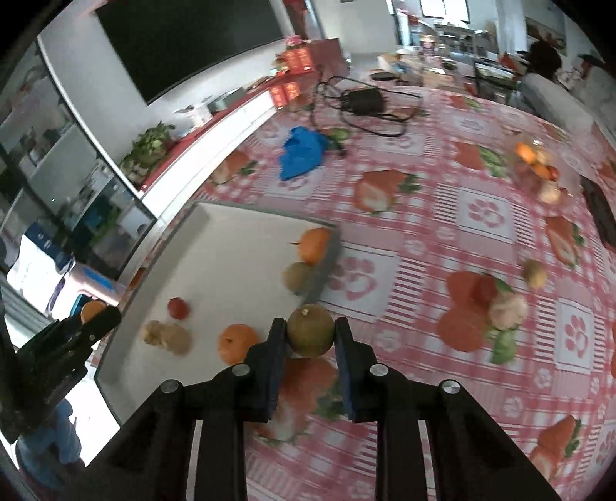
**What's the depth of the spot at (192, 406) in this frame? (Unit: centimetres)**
around 6.2 centimetres

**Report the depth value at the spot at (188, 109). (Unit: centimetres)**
around 135.4 centimetres

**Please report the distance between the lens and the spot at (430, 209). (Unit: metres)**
around 0.232 metres

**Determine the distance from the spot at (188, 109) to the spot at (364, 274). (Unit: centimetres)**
around 190.8 centimetres

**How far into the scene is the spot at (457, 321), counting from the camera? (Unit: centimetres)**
around 16.5 centimetres

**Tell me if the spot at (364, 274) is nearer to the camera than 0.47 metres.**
yes

